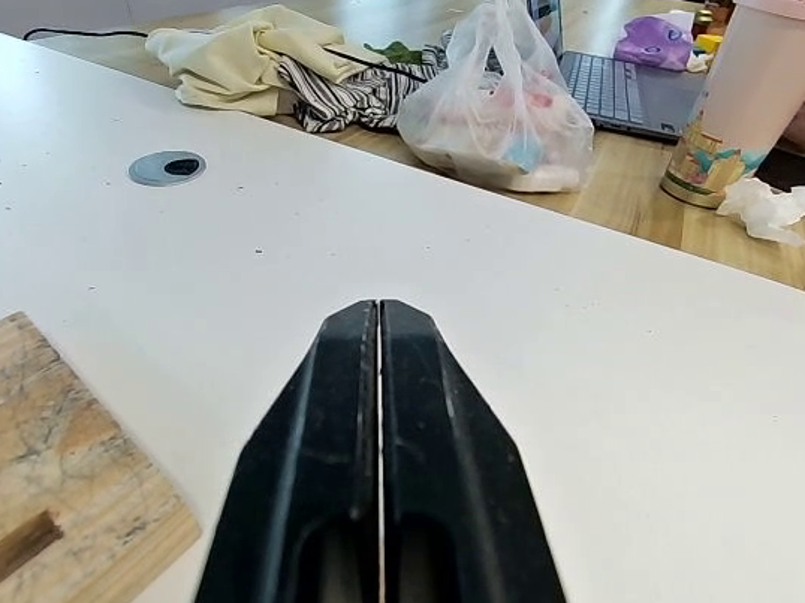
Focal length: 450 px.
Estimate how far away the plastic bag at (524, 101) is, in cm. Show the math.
Real size ~ 16.7 cm
Opposite edges: (446, 54), (592, 142)
Apparent size = sqrt((592 - 446)**2 + (142 - 54)**2) = 170 px
Depth = focal length * real size / apparent size = 450 * 16.7 / 170 = 44.2 cm
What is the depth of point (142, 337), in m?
0.249
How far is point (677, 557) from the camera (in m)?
0.180
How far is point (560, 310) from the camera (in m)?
0.288
